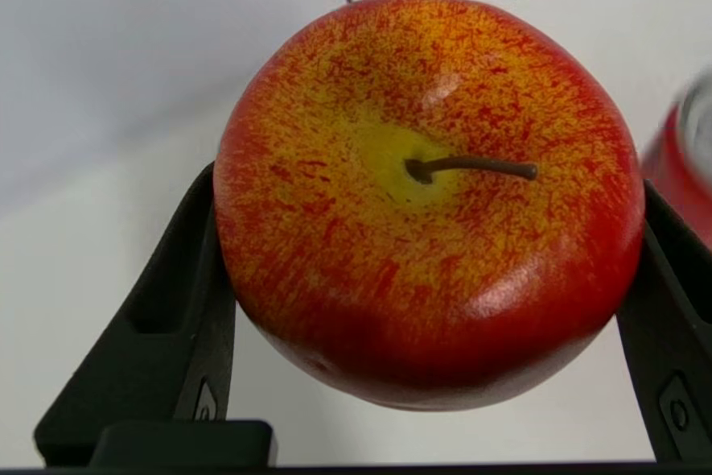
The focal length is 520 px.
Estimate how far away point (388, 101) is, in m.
0.09
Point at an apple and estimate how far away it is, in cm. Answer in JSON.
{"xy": [430, 183], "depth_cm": 8.1}
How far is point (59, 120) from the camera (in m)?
0.34
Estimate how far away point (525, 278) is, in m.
0.07
